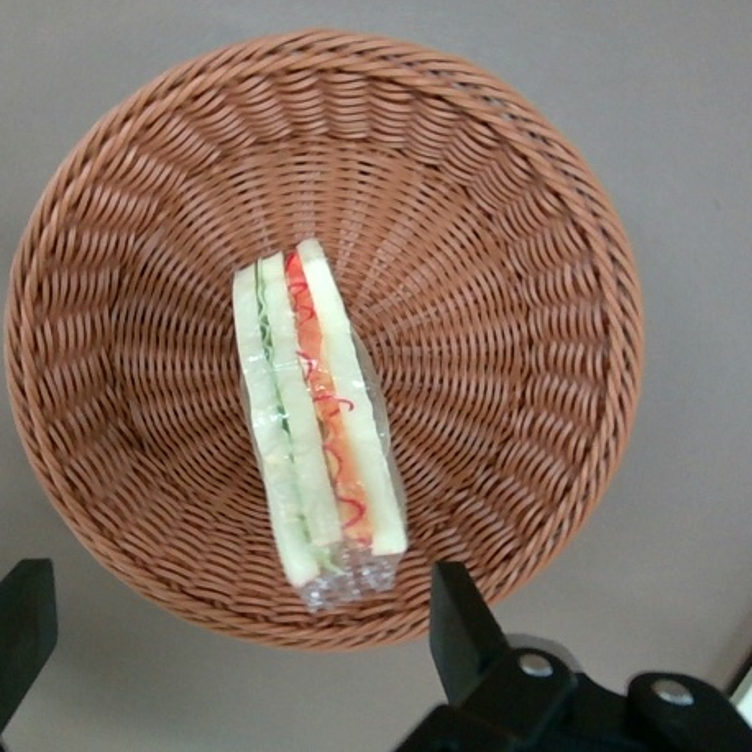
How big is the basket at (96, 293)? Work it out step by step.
Physical span: about 28.7 cm
Edges: (5, 339), (641, 339)
Span in the image = 641 - 5 = 636 px
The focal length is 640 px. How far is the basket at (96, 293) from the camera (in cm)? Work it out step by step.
Depth = focal length * physical span / span in the image = 640 * 28.7 / 636 = 28.9 cm
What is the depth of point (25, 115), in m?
0.32
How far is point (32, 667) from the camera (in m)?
0.14
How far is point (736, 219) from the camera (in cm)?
32.1
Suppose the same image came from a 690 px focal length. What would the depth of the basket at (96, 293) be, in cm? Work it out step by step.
Depth = focal length * physical span / span in the image = 690 * 28.7 / 636 = 31.1 cm
